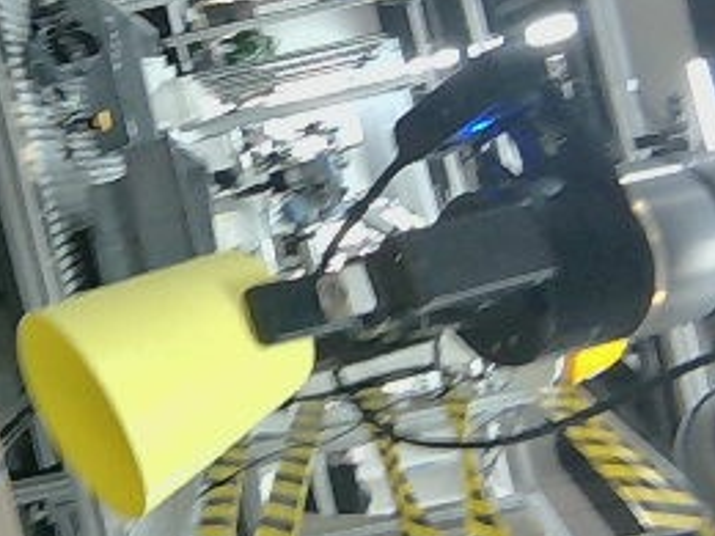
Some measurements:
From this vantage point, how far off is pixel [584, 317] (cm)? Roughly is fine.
50
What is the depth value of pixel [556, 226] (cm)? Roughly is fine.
50
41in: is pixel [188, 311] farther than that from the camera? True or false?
false
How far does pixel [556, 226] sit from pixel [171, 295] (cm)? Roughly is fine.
15
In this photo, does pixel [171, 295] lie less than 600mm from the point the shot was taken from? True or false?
true
